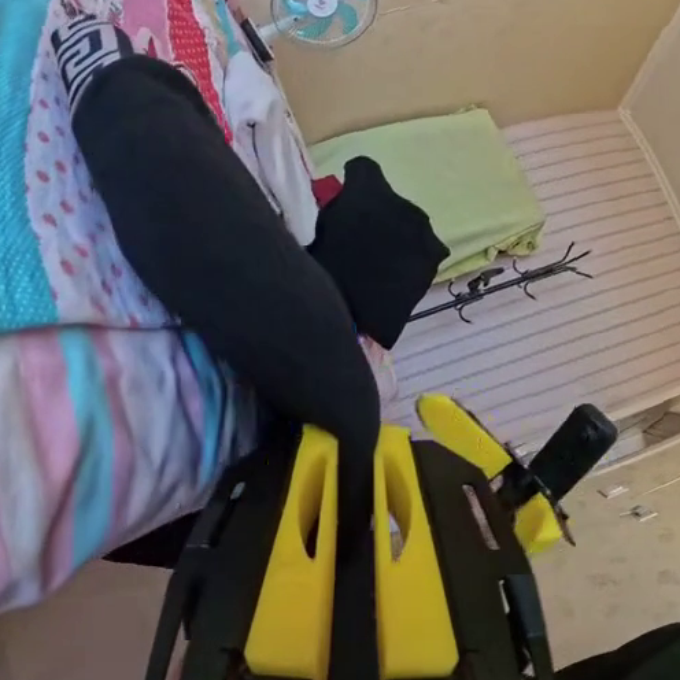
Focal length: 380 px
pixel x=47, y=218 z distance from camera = 16.4cm
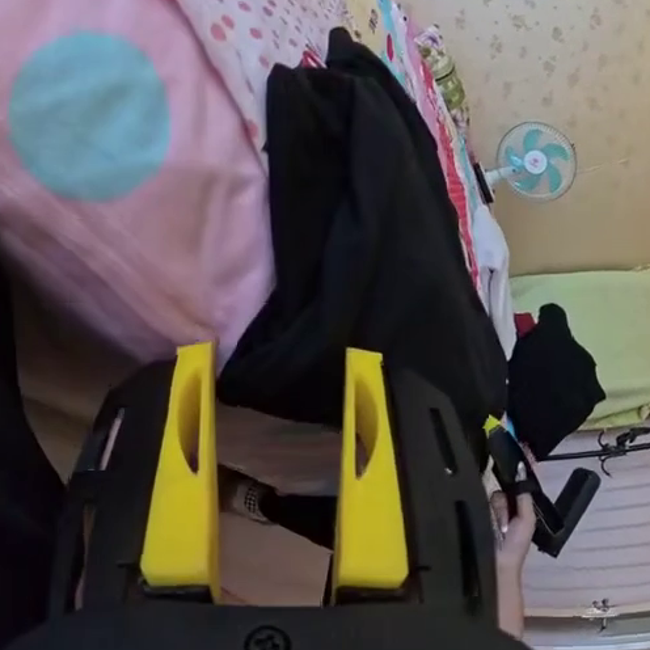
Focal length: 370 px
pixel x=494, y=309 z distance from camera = 83.7cm
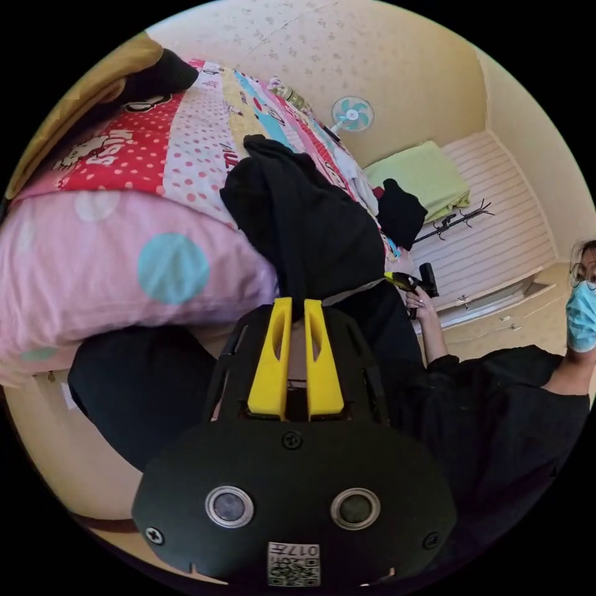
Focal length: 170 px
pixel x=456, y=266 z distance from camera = 178.8cm
